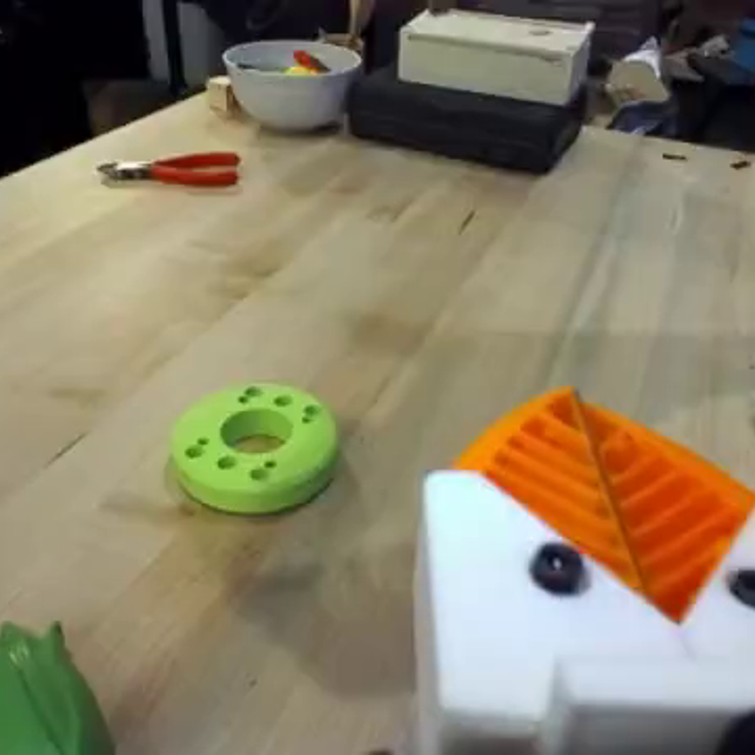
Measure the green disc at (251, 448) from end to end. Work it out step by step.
Actual size ≈ 8.5 cm
Edges: (170, 448), (336, 448)
Apparent size = 336 - 170 = 166 px
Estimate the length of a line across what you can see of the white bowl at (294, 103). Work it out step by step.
Actual size ≈ 12.4 cm
Edges: (233, 84), (349, 84)
Apparent size = 349 - 233 = 116 px
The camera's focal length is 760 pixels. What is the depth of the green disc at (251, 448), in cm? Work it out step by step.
Distance from the camera = focal length · actual size / apparent size = 760 · 8.5 / 166 = 38.9 cm
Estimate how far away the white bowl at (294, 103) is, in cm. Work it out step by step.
Distance from the camera = focal length · actual size / apparent size = 760 · 12.4 / 116 = 81.2 cm
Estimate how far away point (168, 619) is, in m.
0.335
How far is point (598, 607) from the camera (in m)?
0.105
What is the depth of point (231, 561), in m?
0.363
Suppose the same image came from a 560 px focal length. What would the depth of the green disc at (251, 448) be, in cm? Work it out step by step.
Distance from the camera = focal length · actual size / apparent size = 560 · 8.5 / 166 = 28.7 cm
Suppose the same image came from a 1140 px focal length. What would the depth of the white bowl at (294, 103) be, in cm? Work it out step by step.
Distance from the camera = focal length · actual size / apparent size = 1140 · 12.4 / 116 = 121.9 cm
